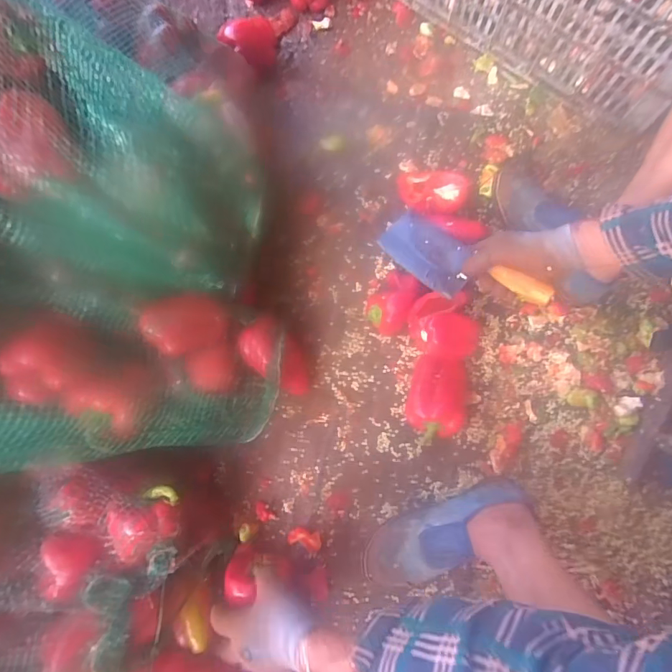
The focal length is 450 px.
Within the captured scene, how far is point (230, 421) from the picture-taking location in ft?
1.826

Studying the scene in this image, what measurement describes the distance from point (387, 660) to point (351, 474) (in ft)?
0.875

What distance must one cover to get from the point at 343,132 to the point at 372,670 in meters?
0.705

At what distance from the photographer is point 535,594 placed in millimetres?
478

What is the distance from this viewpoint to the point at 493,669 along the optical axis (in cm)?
32.6

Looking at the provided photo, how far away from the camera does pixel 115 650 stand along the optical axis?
18.59 inches

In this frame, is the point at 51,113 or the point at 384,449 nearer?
the point at 51,113

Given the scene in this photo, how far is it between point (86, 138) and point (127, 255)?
4.63 inches

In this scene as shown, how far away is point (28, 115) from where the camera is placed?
0.412 metres

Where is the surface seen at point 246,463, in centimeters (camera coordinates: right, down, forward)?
(-12.7, 18.2, 63.9)

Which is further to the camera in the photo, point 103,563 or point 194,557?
point 194,557

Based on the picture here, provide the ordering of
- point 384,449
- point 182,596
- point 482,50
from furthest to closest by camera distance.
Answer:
point 482,50 → point 384,449 → point 182,596

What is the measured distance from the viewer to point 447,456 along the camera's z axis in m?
0.640

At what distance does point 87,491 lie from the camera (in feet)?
1.589

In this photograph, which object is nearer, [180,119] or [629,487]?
[180,119]

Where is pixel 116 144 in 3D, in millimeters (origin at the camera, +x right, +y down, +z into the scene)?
(-217, -190, 444)

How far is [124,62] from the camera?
0.453 metres

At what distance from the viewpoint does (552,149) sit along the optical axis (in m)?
0.732

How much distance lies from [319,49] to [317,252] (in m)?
0.391

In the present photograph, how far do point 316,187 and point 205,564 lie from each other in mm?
557

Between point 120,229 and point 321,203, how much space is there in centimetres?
32.4

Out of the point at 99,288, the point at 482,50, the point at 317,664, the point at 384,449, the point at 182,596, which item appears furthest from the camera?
the point at 482,50

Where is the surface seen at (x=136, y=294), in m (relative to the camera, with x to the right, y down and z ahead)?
(-0.222, -0.047, 0.499)
